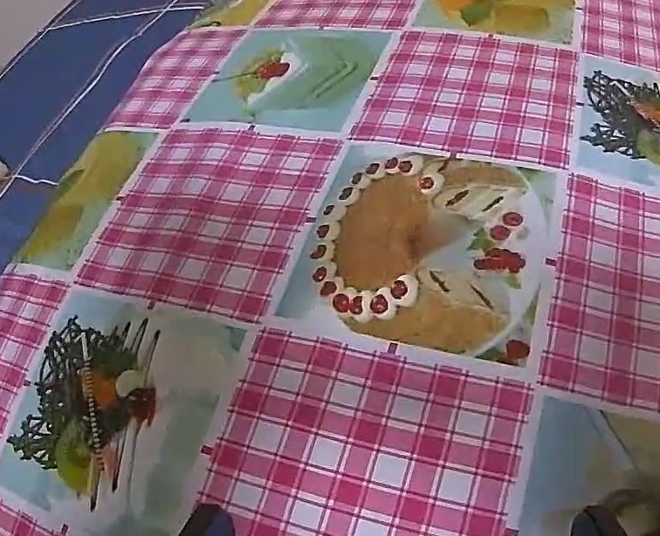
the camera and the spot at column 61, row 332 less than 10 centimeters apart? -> nope
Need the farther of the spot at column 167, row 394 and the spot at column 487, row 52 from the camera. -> The more distant is the spot at column 487, row 52.
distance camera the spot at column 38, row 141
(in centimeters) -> It's 37.2 centimeters away.
